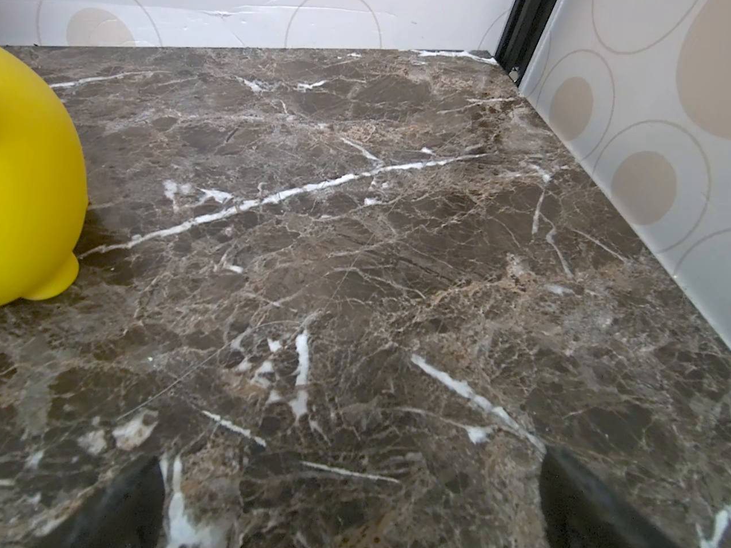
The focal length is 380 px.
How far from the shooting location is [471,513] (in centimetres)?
15.8

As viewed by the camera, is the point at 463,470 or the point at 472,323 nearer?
the point at 463,470

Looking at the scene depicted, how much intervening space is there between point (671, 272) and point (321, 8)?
0.381 m

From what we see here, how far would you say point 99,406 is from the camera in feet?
0.522

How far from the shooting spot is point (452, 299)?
21.4 cm

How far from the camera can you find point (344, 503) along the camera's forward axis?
153 millimetres

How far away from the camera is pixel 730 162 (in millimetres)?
266

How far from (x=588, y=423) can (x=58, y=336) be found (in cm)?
24.8

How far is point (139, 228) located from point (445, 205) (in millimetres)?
187

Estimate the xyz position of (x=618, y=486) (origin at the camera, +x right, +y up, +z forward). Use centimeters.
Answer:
(10.7, -8.4, 17.1)

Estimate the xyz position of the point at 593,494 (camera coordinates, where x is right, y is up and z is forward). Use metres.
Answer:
(0.045, -0.041, 0.081)

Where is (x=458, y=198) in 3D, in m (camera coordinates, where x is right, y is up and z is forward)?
(0.063, 0.048, 0.262)

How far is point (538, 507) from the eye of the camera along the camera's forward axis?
0.163m

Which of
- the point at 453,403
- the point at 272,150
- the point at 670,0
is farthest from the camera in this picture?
the point at 670,0

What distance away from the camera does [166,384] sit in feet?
0.551

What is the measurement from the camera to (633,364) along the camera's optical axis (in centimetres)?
20.6

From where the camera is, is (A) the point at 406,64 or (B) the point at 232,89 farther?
(A) the point at 406,64

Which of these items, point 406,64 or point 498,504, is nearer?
point 498,504

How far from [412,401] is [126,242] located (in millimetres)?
170

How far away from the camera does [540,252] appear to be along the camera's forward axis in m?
0.243

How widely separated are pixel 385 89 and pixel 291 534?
307 mm

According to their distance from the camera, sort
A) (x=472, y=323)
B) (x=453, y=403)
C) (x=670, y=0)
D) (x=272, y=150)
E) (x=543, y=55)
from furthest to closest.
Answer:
1. (x=543, y=55)
2. (x=670, y=0)
3. (x=272, y=150)
4. (x=472, y=323)
5. (x=453, y=403)

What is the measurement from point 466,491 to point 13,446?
179 mm
